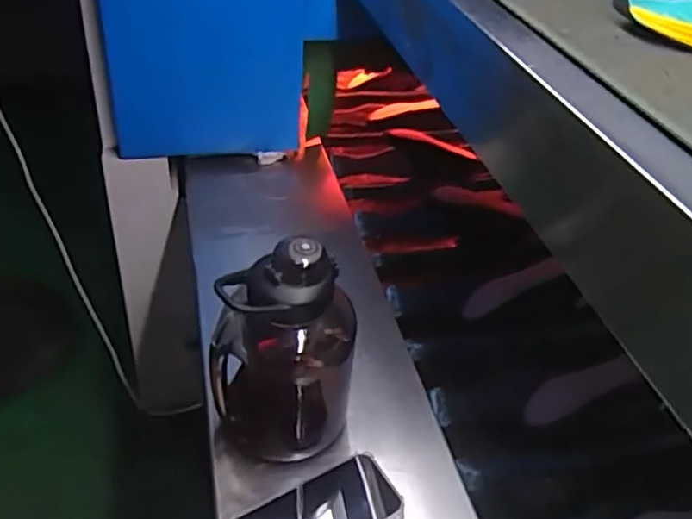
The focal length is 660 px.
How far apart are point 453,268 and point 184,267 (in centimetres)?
50.5

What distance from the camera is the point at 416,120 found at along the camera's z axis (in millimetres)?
1373

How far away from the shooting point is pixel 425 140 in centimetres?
125.1

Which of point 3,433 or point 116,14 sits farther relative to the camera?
point 3,433

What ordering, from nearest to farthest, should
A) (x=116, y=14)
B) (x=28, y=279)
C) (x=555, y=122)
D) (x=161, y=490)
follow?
(x=555, y=122) → (x=116, y=14) → (x=161, y=490) → (x=28, y=279)

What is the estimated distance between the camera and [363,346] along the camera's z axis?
81.2 cm

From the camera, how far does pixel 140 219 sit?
119.6 centimetres

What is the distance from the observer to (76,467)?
1879 mm

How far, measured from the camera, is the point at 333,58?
1.066 m

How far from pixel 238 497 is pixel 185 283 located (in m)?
0.704

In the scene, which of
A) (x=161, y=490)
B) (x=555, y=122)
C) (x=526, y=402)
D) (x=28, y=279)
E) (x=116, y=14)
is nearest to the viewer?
(x=526, y=402)

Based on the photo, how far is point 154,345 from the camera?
139.9 centimetres

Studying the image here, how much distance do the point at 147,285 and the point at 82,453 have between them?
0.798 metres

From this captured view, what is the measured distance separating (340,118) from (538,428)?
869mm

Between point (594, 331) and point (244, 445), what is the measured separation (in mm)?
500

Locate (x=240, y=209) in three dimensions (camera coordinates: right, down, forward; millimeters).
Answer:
(-159, -78, 1005)

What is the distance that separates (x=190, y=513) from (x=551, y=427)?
1.353m

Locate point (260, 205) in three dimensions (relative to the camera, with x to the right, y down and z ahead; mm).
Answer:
(-131, -85, 1024)

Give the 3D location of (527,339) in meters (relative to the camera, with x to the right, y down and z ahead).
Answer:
(0.253, 0.110, 0.905)

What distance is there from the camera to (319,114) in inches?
47.36

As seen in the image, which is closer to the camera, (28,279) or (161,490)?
(161,490)

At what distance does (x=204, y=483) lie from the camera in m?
1.834

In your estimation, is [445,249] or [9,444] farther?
[9,444]
